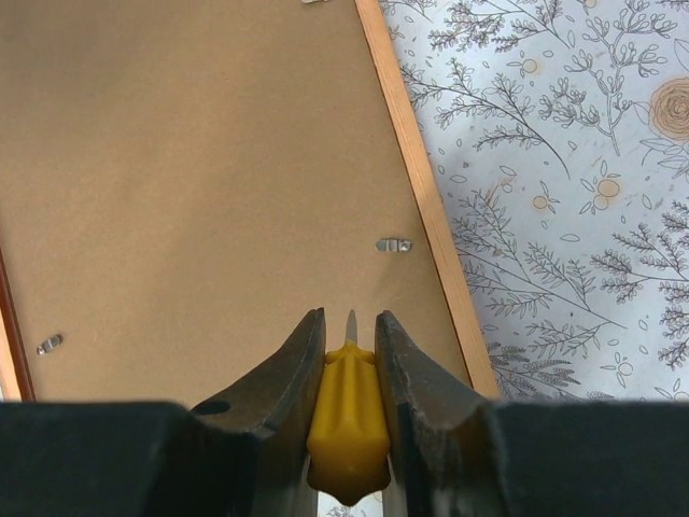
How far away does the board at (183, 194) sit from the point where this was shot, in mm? 327
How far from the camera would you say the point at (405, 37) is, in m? 0.315
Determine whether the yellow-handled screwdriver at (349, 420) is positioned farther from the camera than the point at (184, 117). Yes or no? No.
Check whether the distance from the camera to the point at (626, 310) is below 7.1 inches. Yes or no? No.
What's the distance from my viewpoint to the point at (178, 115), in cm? 33.1
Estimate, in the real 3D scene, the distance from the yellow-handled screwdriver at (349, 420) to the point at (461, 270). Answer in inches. 8.5
